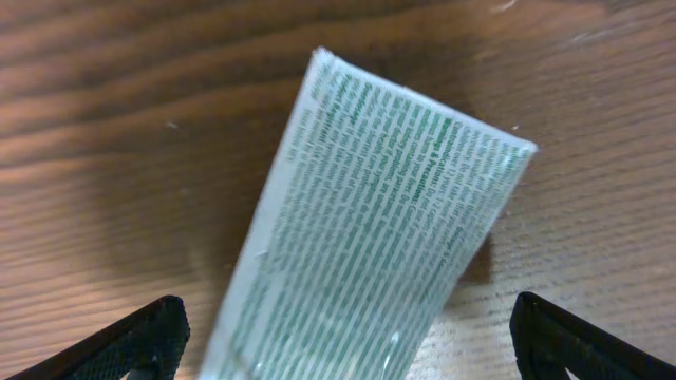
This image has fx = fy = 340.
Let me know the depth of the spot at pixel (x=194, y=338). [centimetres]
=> 11.9
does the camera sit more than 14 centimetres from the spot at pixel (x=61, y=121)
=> no
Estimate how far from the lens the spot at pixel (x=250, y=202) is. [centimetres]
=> 10.6
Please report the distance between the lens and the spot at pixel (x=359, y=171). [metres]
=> 0.072
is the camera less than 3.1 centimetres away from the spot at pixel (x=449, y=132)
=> no
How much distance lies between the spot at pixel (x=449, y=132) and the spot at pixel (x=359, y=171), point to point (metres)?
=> 0.020
